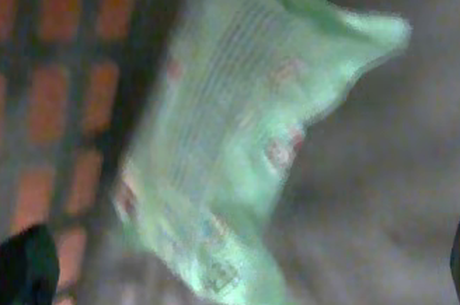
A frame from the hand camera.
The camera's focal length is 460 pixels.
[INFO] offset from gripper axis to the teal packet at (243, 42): Left 0.2 in / up 1.0 in.
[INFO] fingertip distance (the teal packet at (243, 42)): 2.4 in.
